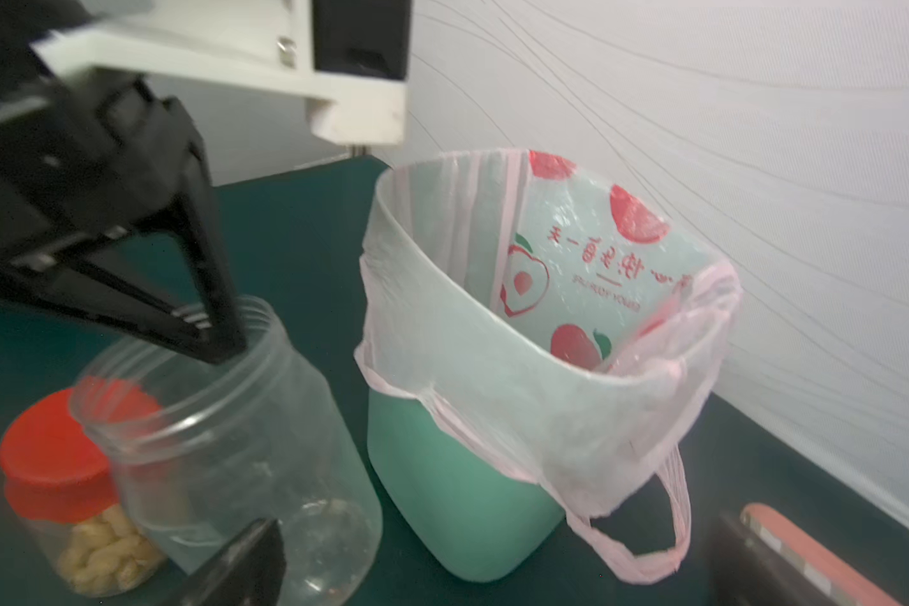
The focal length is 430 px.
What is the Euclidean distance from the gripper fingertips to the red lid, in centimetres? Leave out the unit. 25.9
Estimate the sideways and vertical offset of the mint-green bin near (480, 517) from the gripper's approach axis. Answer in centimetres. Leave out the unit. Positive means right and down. [-0.8, 18.1]
